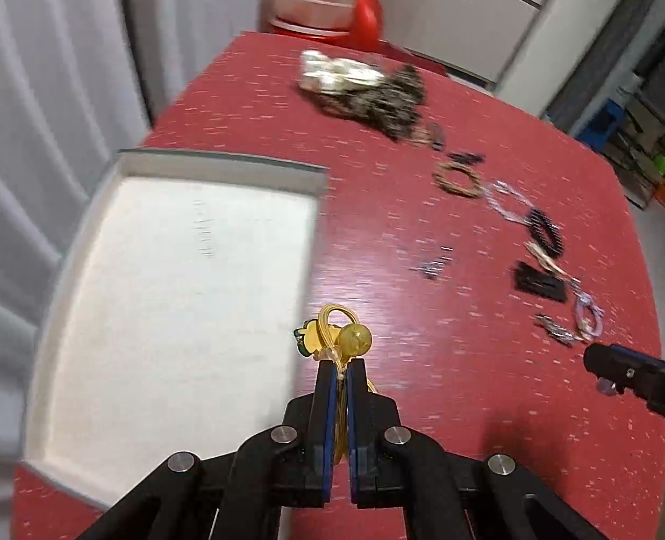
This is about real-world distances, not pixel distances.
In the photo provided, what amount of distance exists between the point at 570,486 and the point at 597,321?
196 millimetres

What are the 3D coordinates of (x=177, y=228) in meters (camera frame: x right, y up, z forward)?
(-0.135, 0.037, 0.265)

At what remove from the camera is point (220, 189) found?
0.29 meters

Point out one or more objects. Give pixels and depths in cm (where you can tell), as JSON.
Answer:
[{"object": "bead", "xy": [341, 337]}, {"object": "braided bracelet", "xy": [458, 177]}, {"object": "white-lined tray", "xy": [168, 293], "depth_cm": 24.0}, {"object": "black coil tie", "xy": [546, 231]}]

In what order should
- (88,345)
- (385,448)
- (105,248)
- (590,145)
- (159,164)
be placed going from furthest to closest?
1. (590,145)
2. (159,164)
3. (105,248)
4. (88,345)
5. (385,448)

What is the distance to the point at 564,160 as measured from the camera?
43.7 cm

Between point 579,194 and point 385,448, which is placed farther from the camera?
point 579,194

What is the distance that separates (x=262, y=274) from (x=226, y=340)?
0.06 meters

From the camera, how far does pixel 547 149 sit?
438 millimetres

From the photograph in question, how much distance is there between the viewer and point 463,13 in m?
1.17

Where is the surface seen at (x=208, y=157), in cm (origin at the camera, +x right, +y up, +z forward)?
(-11.2, 10.2, 27.4)

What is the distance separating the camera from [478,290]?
0.29 m

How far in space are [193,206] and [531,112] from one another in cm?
186.9

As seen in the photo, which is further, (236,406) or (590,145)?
(590,145)

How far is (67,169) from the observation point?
336mm

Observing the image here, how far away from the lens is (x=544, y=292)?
0.980 ft

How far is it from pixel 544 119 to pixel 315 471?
2029mm

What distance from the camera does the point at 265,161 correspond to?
27.8 cm
